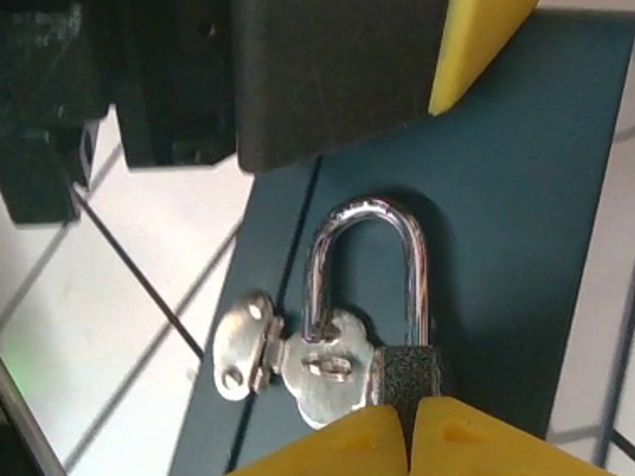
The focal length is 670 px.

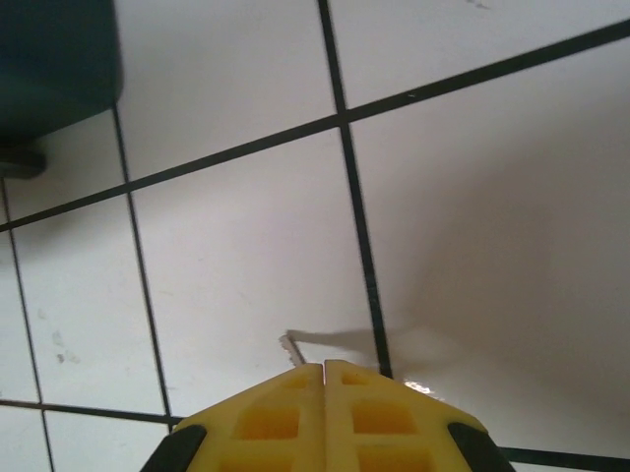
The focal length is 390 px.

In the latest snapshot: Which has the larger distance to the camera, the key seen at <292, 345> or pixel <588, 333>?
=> the key seen at <292, 345>
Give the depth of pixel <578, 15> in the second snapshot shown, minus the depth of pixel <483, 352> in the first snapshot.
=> -3.1cm
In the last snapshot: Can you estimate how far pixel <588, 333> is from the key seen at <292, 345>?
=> 8.4cm
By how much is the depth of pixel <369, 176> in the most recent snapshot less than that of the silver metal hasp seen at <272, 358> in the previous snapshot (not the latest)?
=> 2.4cm
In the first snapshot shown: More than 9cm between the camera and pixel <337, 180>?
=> yes
